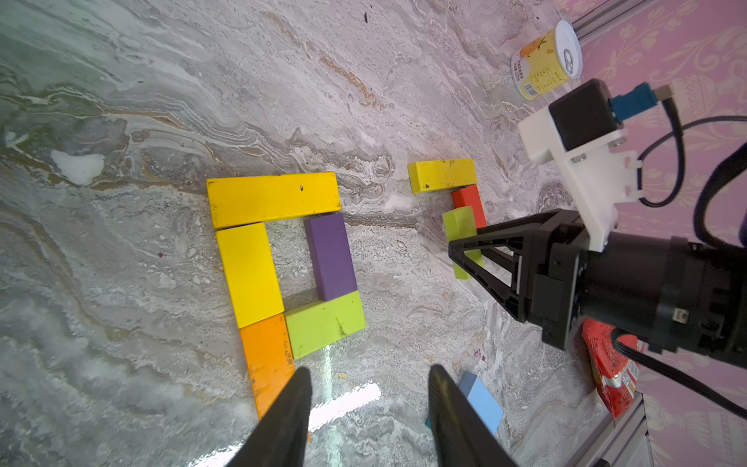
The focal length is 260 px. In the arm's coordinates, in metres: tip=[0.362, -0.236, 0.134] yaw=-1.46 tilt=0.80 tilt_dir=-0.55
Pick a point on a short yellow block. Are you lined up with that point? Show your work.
Short yellow block: at (248, 275)
Spot straight below the gripper: (291, 324)
Error right in the image ≈ -0.029 m
Error up in the image ≈ 0.032 m
Image right, in the arm's axes = (cos(yaw), sin(yaw)) = (cos(-1.46), sin(-1.46)) = (0.111, -0.994)
Image up, in the arm's axes = (-sin(yaw), cos(yaw)) = (0.994, 0.111)
Move = error right * image right + error up * image up = -0.029 * (0.111, -0.994) + 0.032 * (0.994, 0.111) = (0.029, 0.032) m
Goal = tip + move = (0.362, -0.236) + (0.029, 0.032) = (0.391, -0.204) m
Distance to move = sqrt(0.029^2 + 0.032^2) = 0.043 m
Lined up (within 0.02 m)? 0.043 >= 0.02, so no
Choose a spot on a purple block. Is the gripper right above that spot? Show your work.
Purple block: at (330, 256)
Spot straight below the gripper: (291, 324)
Error right in the image ≈ 0.028 m
Error up in the image ≈ 0.045 m
Image right, in the arm's axes = (cos(yaw), sin(yaw)) = (cos(-1.46), sin(-1.46)) = (0.111, -0.994)
Image up, in the arm's axes = (-sin(yaw), cos(yaw)) = (0.994, 0.111)
Move = error right * image right + error up * image up = 0.028 * (0.111, -0.994) + 0.045 * (0.994, 0.111) = (0.048, -0.023) m
Goal = tip + move = (0.362, -0.236) + (0.048, -0.023) = (0.410, -0.259) m
Distance to move = sqrt(0.048^2 + (-0.023)^2) = 0.053 m
Lined up (within 0.02 m)? 0.053 >= 0.02, so no
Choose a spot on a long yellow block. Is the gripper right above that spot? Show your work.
Long yellow block: at (273, 198)
Spot straight below the gripper: (291, 324)
Error right in the image ≈ -0.015 m
Error up in the image ≈ 0.083 m
Image right, in the arm's axes = (cos(yaw), sin(yaw)) = (cos(-1.46), sin(-1.46)) = (0.111, -0.994)
Image up, in the arm's axes = (-sin(yaw), cos(yaw)) = (0.994, 0.111)
Move = error right * image right + error up * image up = -0.015 * (0.111, -0.994) + 0.083 * (0.994, 0.111) = (0.081, 0.024) m
Goal = tip + move = (0.362, -0.236) + (0.081, 0.024) = (0.443, -0.212) m
Distance to move = sqrt(0.081^2 + 0.024^2) = 0.084 m
Lined up (within 0.02 m)? 0.084 >= 0.02, so no
